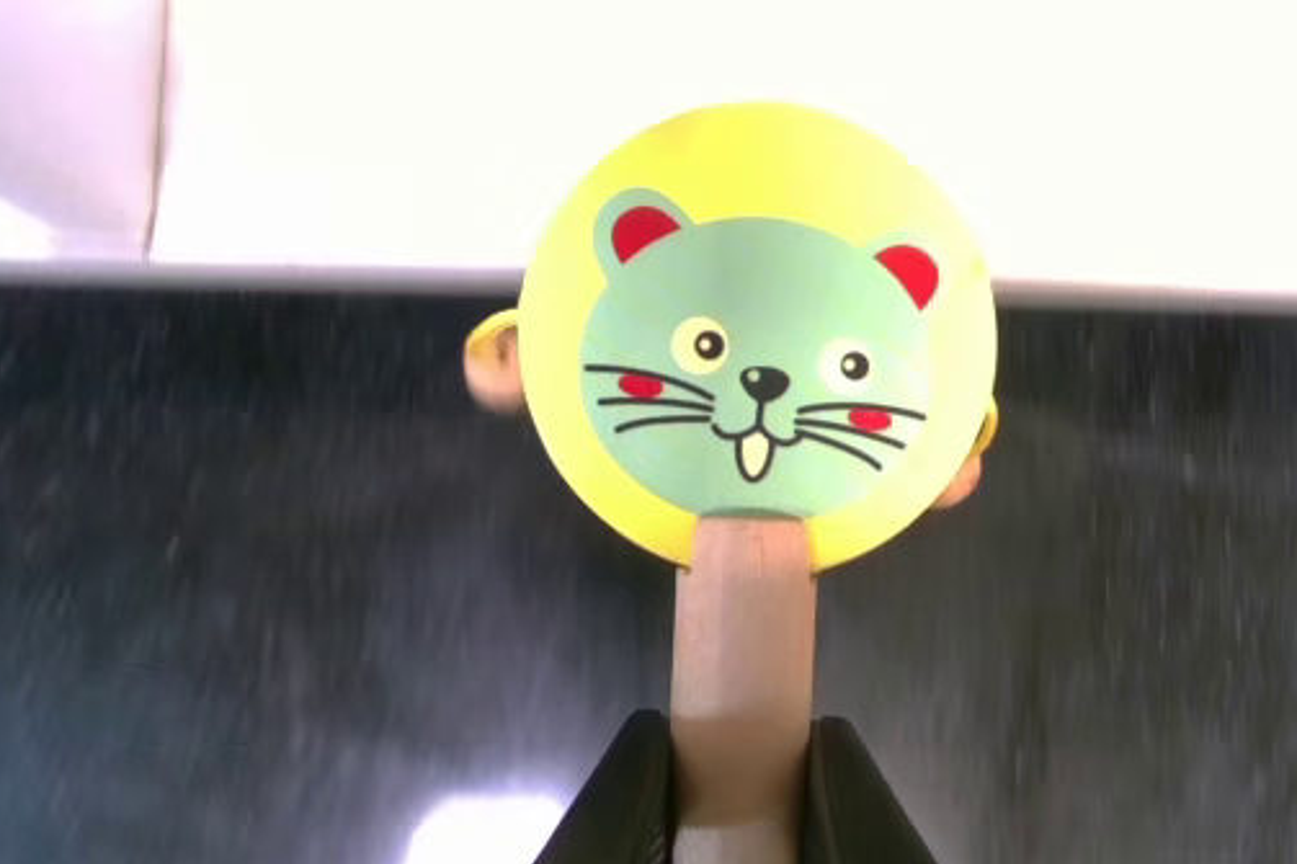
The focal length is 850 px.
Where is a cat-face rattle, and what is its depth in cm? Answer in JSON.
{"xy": [746, 359], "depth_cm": 8.7}
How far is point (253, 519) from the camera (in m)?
0.212
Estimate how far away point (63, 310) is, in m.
0.212
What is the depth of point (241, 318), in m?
0.216
